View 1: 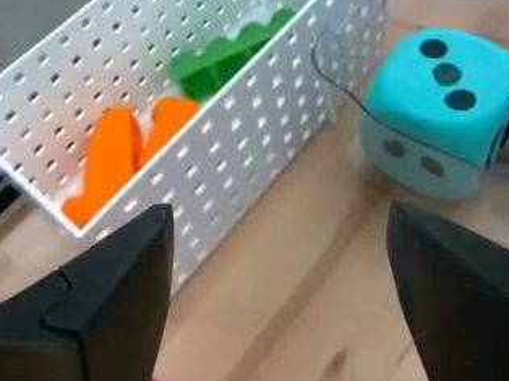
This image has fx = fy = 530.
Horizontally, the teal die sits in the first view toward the right.
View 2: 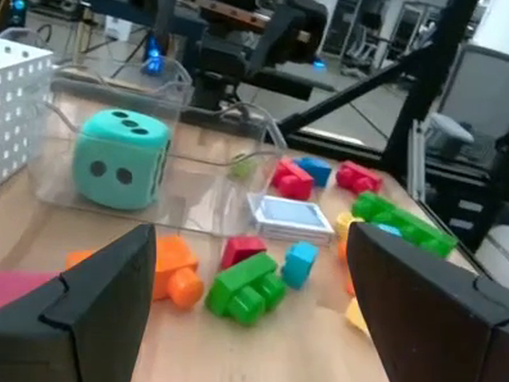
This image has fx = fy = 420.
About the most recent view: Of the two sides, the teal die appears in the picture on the left.
